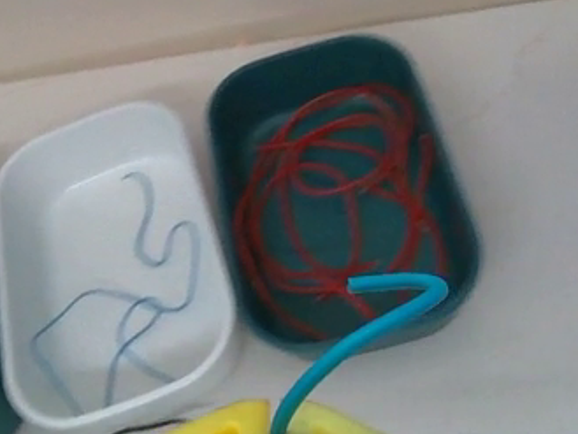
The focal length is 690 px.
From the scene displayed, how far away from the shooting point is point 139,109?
1.823 feet

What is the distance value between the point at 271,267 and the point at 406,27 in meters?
0.260

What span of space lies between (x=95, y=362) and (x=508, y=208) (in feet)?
1.086

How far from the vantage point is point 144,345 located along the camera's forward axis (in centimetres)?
52.1

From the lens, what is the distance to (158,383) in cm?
50.5

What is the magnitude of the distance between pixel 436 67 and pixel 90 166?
1.019 feet

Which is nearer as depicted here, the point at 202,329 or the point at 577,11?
the point at 202,329

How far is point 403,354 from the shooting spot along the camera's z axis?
48.3 cm

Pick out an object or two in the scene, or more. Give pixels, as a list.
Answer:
- blue cable (403, 283)

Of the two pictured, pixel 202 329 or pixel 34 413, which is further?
pixel 202 329

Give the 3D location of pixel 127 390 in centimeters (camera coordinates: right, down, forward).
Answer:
(-11.9, 12.7, 50.7)

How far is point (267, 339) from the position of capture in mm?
440

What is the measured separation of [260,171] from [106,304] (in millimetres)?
164

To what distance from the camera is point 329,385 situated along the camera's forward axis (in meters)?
0.482

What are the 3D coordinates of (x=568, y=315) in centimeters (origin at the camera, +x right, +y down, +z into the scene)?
(18.8, 6.6, 47.3)

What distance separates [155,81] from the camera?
0.651 m

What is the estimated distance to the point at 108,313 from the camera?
54.1 centimetres

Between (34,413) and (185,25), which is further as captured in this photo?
(185,25)
